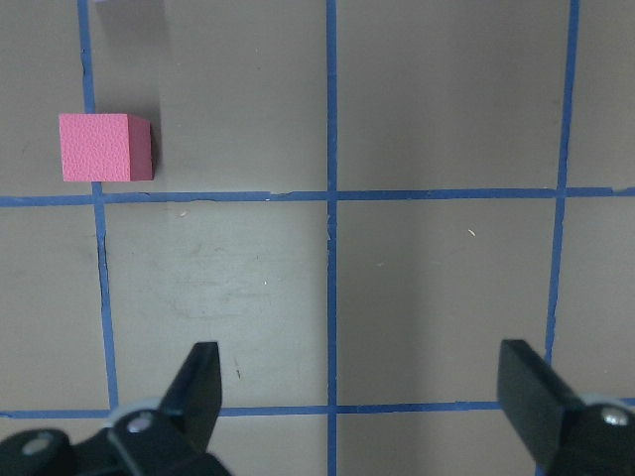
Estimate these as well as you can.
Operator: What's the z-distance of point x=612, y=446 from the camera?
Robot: about 9 cm
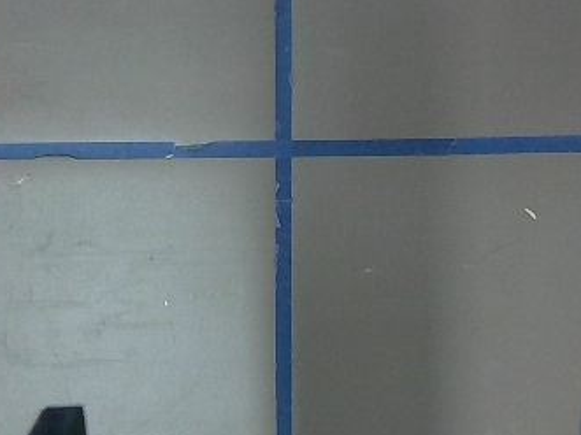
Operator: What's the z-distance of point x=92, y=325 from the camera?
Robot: about 49 cm
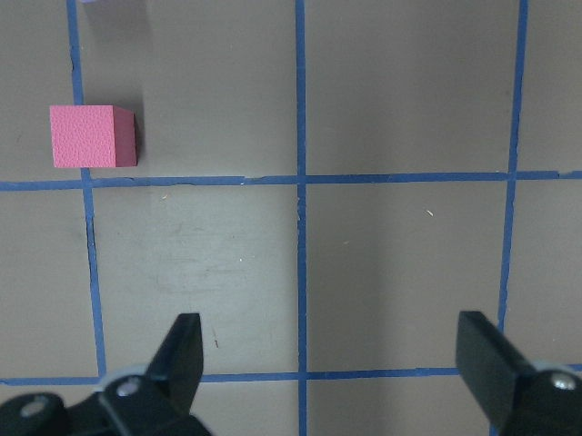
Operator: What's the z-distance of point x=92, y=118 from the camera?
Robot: about 41 cm
